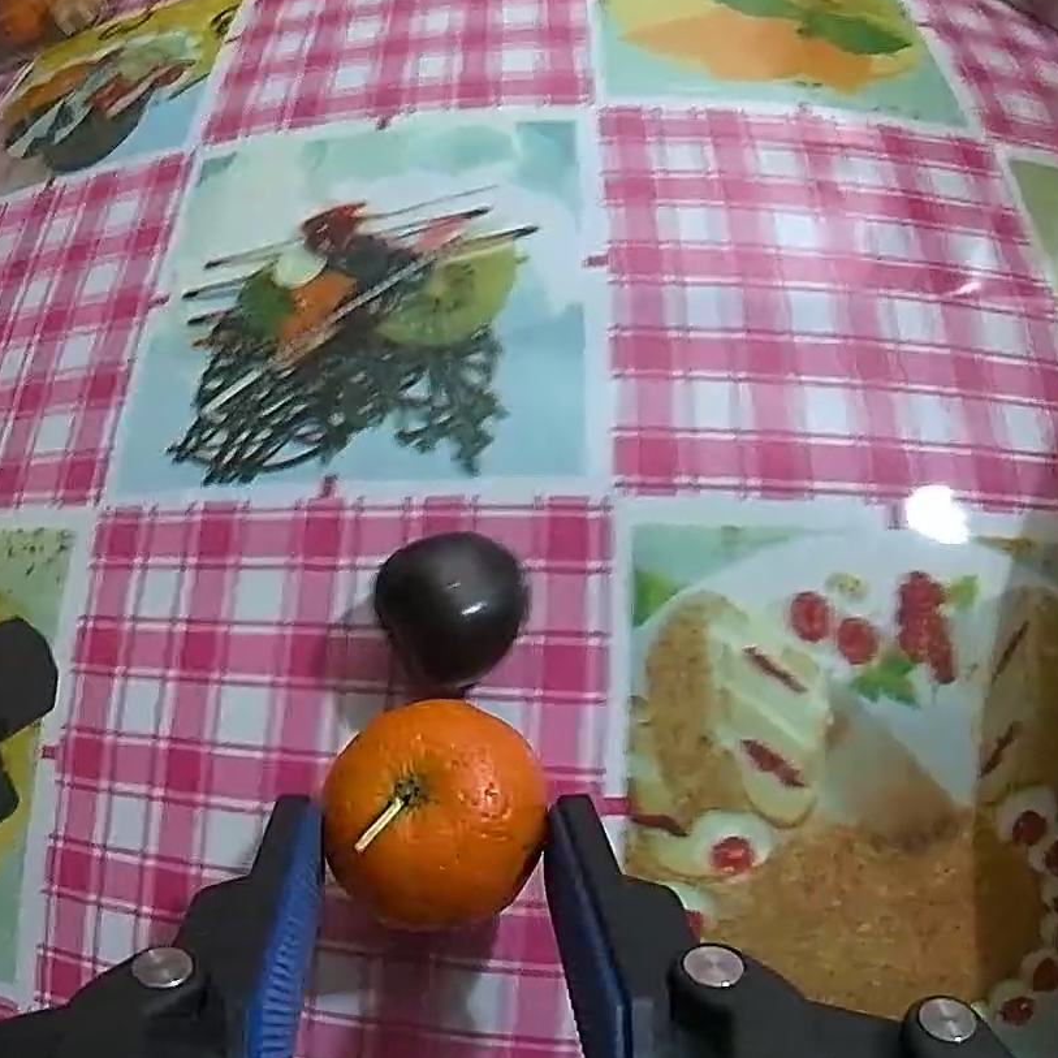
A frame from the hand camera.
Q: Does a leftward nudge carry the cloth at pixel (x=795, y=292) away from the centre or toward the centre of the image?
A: toward the centre
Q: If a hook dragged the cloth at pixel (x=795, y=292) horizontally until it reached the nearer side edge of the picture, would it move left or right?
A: right
